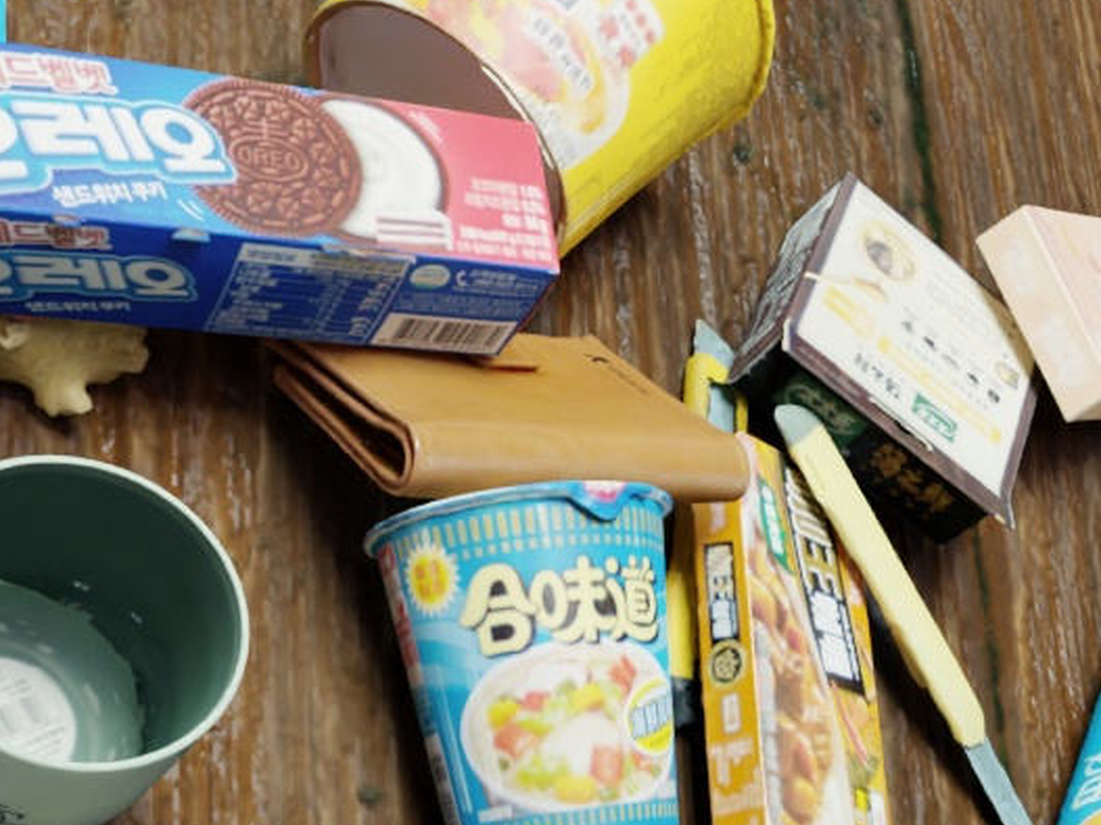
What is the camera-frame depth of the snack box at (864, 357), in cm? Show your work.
Edges: (774, 267), (1022, 454)
Physical span parallel to the image plane ≈ 12.1 cm
Apparent span = √((1022 − 774)² + (454 − 267)²) = 311 px
Focal length ≈ 1920 px
Depth = focal length × physical span ÷ apparent span = 1920 × 12.1 ÷ 311 = 74.7 cm
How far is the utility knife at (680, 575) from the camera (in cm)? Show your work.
Edges: (716, 332), (685, 728)
Physical span parallel to the image plane ≈ 14.6 cm
Apparent span = √((716 − 685)² + (728 − 332)²) = 397 px
Depth = focal length × physical span ÷ apparent span = 1920 × 14.6 ÷ 397 = 70.6 cm
